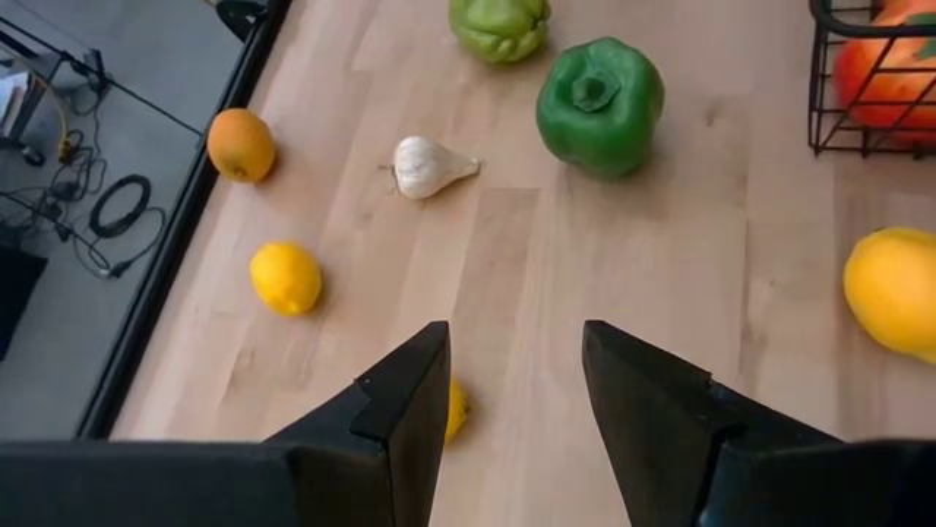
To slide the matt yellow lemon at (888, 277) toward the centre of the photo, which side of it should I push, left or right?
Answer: right
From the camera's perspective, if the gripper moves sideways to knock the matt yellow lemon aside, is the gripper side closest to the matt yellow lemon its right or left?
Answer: right
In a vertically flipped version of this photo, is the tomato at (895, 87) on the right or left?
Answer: right
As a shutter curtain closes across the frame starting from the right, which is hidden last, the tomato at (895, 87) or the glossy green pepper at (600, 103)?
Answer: the glossy green pepper
